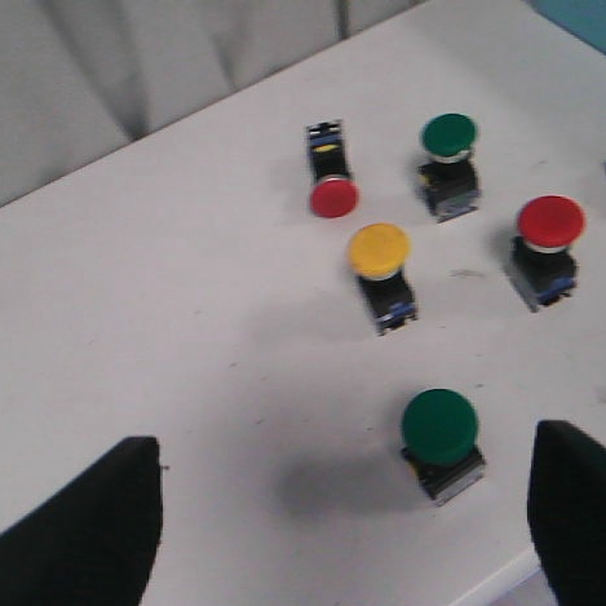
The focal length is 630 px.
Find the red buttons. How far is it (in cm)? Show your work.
Pixel: (334, 197)
Edge pixels: (310, 198), (358, 198)
Apparent span = 358 - 310 = 48 px
Physical span ~ 3.6 cm
Distance from the camera = focal length * physical span / apparent span = 630 * 3.6 / 48 = 47.2 cm
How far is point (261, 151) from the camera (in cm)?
53.5
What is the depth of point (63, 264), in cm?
49.9
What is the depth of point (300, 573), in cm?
34.9
